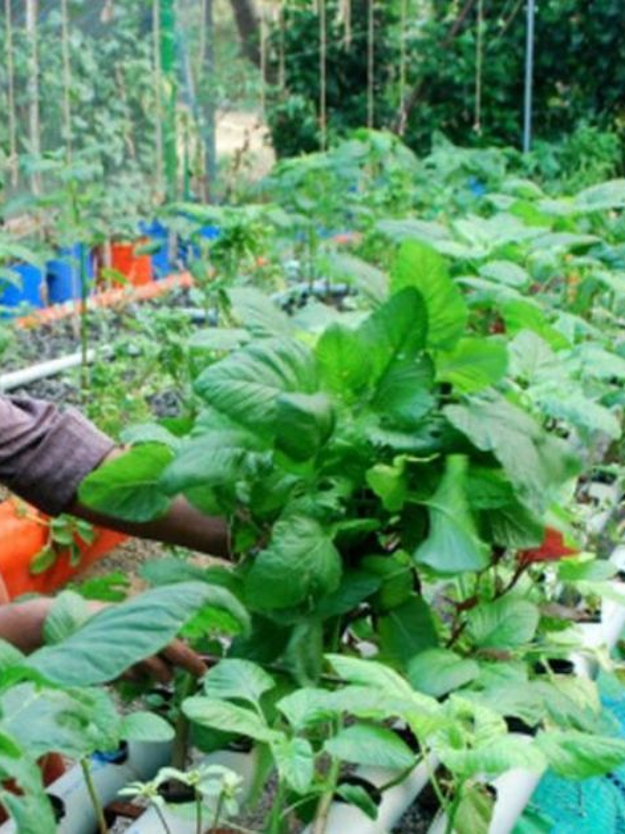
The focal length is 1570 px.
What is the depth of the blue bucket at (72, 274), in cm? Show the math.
Edges: (69, 246), (69, 301)
Real size ~ 24.2 cm
Apparent size = 301 - 246 = 55 px
Depth = focal length * real size / apparent size = 1570 * 24.2 / 55 = 690.8 cm
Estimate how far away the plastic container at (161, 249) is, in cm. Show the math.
Edges: (152, 221), (166, 276)
Real size ~ 28.1 cm
Apparent size = sqrt((166 - 152)**2 + (276 - 221)**2) = 57 px
Depth = focal length * real size / apparent size = 1570 * 28.1 / 57 = 774.0 cm
